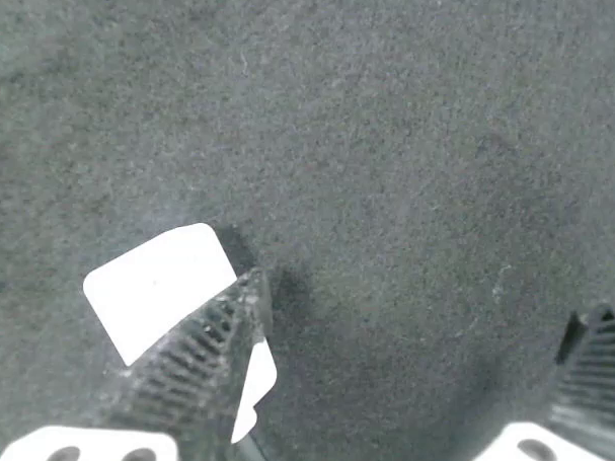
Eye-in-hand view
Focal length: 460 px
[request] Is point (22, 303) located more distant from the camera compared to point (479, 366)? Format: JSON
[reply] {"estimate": false}
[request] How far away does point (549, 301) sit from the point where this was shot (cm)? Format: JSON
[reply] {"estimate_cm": 14.8}
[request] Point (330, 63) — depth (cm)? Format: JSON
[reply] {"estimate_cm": 12.8}
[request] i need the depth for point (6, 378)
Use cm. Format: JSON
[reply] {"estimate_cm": 12.2}
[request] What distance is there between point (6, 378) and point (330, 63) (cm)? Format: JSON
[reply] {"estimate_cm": 12.3}
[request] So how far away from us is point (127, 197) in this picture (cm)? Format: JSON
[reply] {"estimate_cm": 12.2}
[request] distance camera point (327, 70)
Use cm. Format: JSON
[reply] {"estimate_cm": 12.9}
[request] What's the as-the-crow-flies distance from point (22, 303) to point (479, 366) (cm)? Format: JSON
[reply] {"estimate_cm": 13.4}
